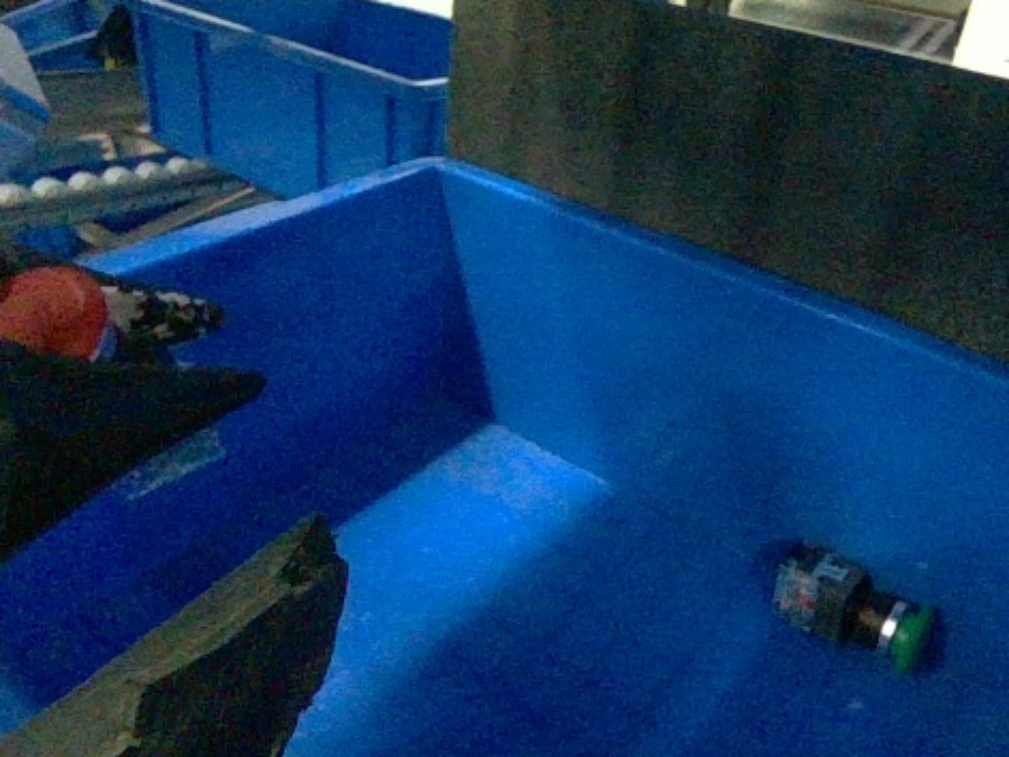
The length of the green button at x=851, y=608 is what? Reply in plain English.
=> Best guess, 8 centimetres.
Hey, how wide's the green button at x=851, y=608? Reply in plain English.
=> Maybe 4 centimetres.
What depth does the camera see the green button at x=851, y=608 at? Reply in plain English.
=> Roughly 43 centimetres.
